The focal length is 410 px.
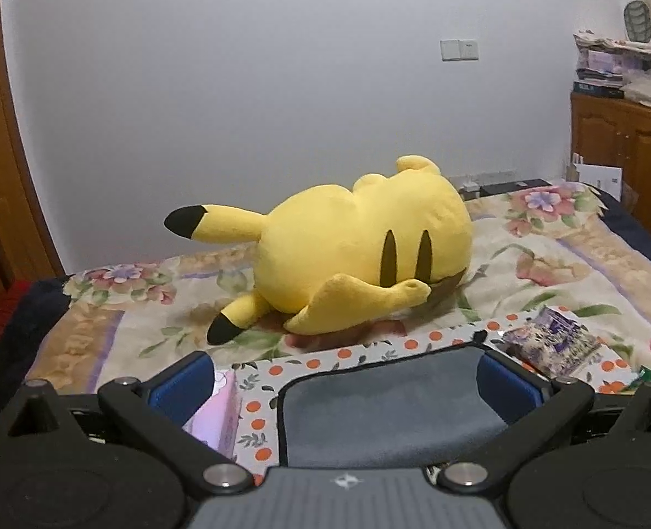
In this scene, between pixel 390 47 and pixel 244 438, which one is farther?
pixel 390 47

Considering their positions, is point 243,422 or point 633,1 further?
point 633,1

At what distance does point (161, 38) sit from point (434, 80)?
3.871 feet

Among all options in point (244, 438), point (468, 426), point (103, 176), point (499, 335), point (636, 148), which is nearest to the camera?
point (468, 426)

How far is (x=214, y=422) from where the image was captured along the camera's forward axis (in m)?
0.448

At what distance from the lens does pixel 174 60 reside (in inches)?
57.51

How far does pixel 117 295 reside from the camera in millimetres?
862

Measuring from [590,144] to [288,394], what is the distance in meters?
1.856

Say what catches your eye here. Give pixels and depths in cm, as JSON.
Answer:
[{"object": "plush toy", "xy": [361, 248], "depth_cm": 67.2}, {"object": "grey towel", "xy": [389, 407], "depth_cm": 49.4}, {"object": "bed", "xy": [592, 265], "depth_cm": 74.5}]

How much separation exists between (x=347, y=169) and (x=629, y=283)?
50.84 inches

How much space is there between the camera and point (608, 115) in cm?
141.0

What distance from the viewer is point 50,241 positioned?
5.477ft

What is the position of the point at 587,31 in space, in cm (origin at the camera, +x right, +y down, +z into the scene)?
(129.0, -117.4, 148.1)

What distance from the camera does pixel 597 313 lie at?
607mm

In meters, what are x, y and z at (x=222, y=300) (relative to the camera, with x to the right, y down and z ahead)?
(-0.221, 0.077, 0.853)

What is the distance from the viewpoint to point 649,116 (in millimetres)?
1154

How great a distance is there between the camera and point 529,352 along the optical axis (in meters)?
0.524

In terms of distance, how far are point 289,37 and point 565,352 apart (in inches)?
59.60
